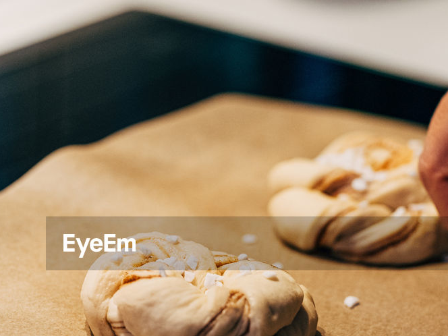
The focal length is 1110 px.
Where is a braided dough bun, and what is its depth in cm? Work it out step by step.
Pixel: (196, 307)
Opposite edges: (83, 289), (314, 324)
Size in the image = √((314 - 83)² + (324 - 289)²) = 234 px
Real size ≈ 8.8 cm
Depth = focal length · real size / size in the image = 1110 · 8.8 / 234 = 41.7 cm
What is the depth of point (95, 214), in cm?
53.3
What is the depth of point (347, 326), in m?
0.456
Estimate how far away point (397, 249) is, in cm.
50.1
